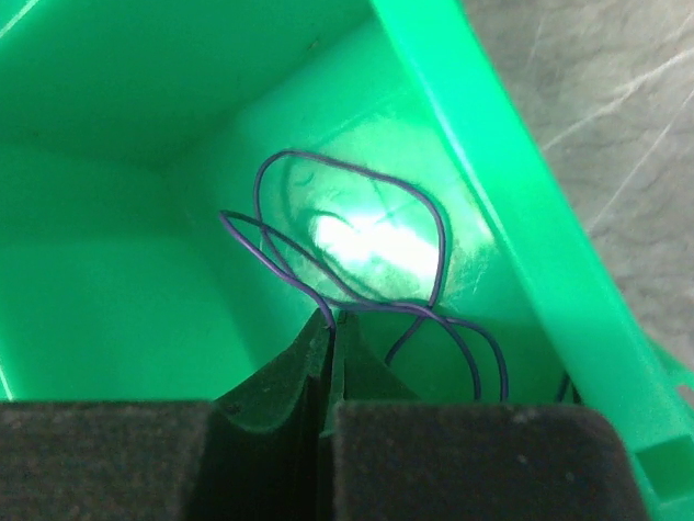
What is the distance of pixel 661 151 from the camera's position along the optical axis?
123mm

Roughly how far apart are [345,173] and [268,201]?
3.0 centimetres

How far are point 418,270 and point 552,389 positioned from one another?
0.169 feet

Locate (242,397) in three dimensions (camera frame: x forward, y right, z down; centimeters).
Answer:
(7.9, -1.7, 2.3)

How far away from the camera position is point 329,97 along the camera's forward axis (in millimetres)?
151

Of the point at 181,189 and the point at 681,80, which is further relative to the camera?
the point at 181,189

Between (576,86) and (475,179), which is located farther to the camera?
(576,86)

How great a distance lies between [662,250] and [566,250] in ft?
0.222

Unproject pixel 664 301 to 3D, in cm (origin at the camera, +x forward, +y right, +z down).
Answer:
(12.4, 8.5, 1.1)

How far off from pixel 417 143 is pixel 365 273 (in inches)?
1.70

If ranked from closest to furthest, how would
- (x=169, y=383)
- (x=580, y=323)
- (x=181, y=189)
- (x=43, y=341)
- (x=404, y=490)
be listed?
1. (x=404, y=490)
2. (x=580, y=323)
3. (x=43, y=341)
4. (x=169, y=383)
5. (x=181, y=189)

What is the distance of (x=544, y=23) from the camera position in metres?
0.131

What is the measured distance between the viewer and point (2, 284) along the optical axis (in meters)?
0.117

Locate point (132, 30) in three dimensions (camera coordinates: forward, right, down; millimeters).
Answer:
(114, -52, -56)

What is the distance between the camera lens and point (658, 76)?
122mm

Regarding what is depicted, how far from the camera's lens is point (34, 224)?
0.424 ft

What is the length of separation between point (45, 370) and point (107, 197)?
2.28 inches

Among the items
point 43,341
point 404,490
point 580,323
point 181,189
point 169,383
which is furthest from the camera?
point 181,189

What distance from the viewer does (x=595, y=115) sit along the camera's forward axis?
0.128 meters

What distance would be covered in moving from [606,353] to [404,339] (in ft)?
0.254

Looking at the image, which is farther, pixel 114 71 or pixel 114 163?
pixel 114 163

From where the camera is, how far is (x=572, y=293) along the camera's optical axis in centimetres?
7.6

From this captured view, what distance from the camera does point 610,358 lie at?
0.247ft
